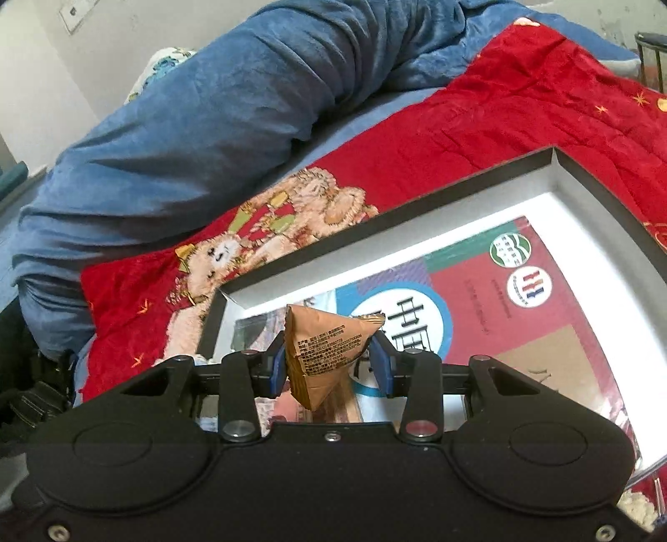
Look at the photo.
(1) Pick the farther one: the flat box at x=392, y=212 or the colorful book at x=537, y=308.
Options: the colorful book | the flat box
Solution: the flat box
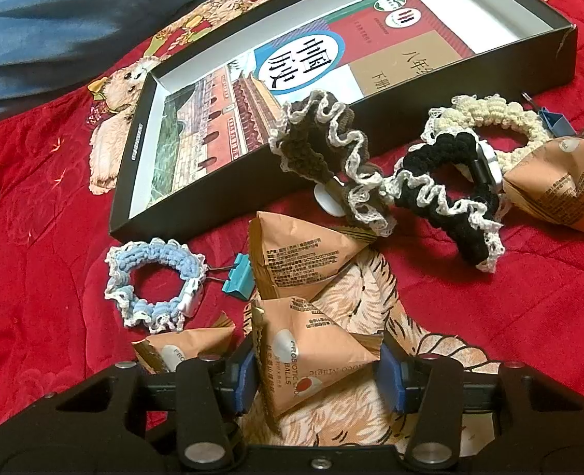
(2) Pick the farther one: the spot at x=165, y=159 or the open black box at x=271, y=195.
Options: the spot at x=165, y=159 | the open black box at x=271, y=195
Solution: the spot at x=165, y=159
